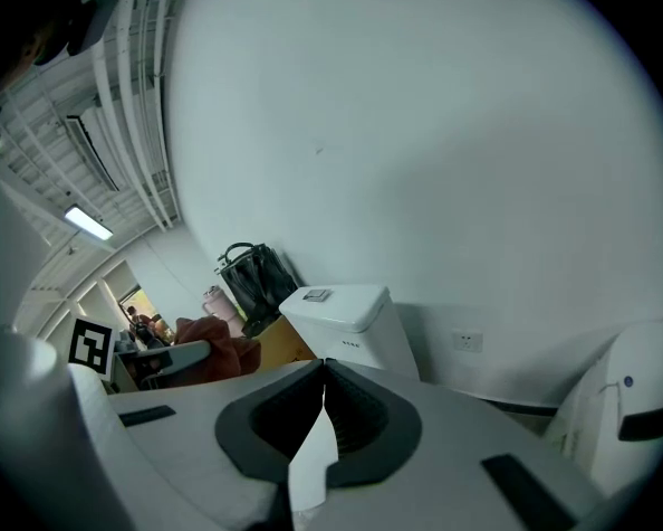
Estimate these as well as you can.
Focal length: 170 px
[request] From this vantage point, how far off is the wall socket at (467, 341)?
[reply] 376 mm.
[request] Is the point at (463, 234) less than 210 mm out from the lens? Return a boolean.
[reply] False
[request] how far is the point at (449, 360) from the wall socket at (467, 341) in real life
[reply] 131 mm.
